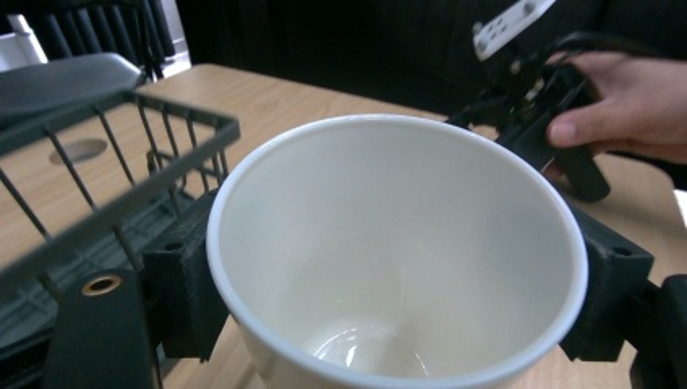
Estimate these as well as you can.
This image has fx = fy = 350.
**Question:** How far away from the viewer does the basket seen at (98, 154) sit, in centimetres? A rough figure will do. Number only.
**Answer:** 34

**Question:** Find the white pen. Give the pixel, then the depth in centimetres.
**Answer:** white pen not visible

**Question:** Give me the depth of the point at (248, 39). [centimetres] A rough figure will do. Number only.
**Answer:** 131

**Question:** The point at (281, 70): more than 60cm from the lens or not?
**Answer:** yes

